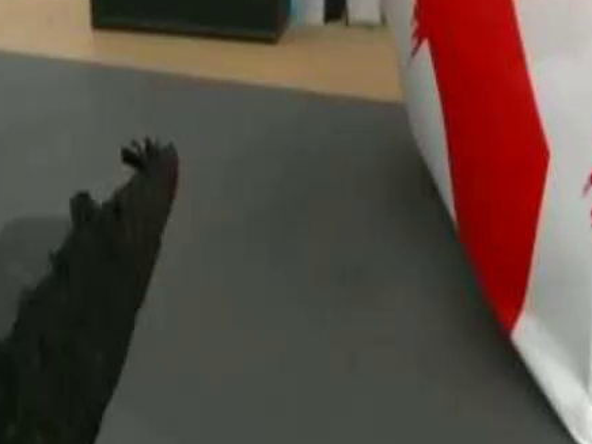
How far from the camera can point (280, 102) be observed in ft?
2.006

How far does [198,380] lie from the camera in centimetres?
32.0

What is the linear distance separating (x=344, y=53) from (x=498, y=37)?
52.5 cm

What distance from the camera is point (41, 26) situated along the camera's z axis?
2.577ft

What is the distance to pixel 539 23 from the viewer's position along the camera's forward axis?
0.226m

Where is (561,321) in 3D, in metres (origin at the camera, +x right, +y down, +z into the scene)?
(0.102, 0.029, 0.245)

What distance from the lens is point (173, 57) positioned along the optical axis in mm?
708

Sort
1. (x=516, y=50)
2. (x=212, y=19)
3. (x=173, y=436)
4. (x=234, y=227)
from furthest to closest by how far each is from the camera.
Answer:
1. (x=212, y=19)
2. (x=234, y=227)
3. (x=173, y=436)
4. (x=516, y=50)

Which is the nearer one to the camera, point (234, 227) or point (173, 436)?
point (173, 436)

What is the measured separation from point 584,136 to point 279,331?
0.587 ft

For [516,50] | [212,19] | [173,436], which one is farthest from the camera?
[212,19]

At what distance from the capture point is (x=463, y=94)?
260 mm

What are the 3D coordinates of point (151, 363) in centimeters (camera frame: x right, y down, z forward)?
(-6.6, 4.9, 32.9)

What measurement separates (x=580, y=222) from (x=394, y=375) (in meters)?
0.118

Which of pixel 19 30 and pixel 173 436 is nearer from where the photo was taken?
pixel 173 436

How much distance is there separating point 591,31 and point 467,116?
0.057m

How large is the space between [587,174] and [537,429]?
98mm

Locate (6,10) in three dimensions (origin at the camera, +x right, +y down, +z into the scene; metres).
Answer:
(-0.338, -0.190, 0.832)

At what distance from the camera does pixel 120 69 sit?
0.670 m

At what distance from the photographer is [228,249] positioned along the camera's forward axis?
0.412 meters

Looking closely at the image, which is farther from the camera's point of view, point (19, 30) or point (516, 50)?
point (19, 30)

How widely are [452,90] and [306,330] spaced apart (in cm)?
13.3

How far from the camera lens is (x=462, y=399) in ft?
0.999
